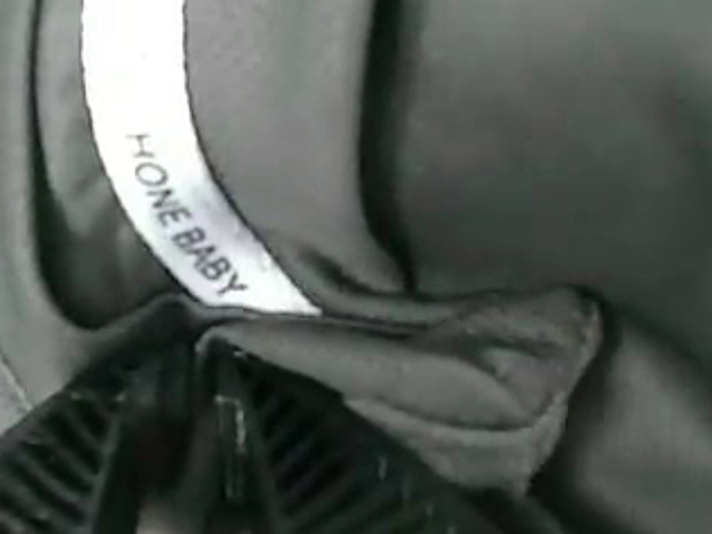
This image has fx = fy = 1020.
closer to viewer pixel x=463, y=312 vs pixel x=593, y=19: pixel x=593, y=19
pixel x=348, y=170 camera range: 104 millimetres
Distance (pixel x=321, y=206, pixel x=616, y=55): 32 millimetres
